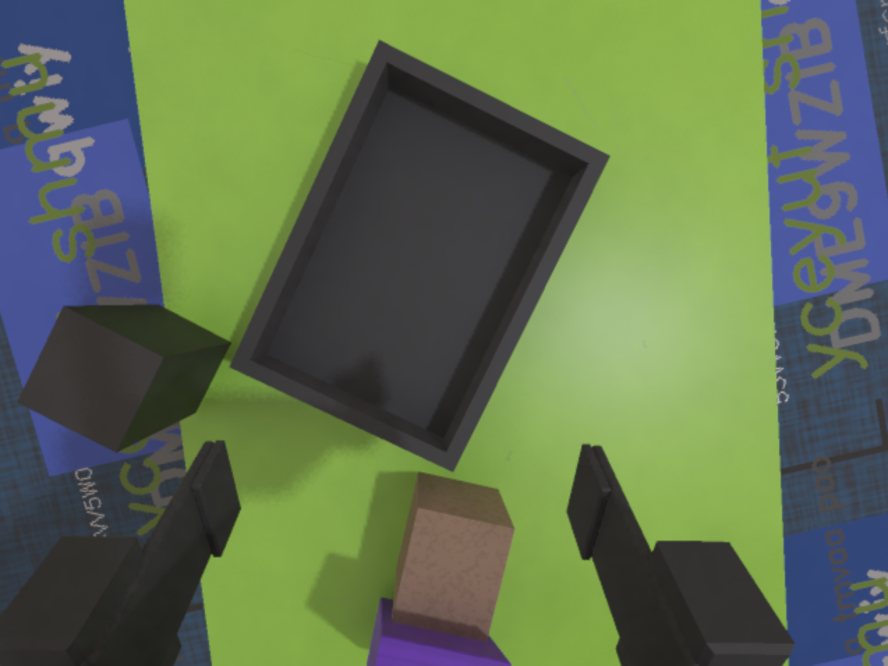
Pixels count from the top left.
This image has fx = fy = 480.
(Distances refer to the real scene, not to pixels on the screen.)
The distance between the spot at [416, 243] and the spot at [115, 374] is 14.3 centimeters.
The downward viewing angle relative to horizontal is 85 deg.
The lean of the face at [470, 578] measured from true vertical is 90 deg.
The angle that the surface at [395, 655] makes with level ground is 23 deg.
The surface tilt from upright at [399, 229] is 90 deg.
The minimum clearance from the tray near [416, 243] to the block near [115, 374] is 1.2 centimeters.
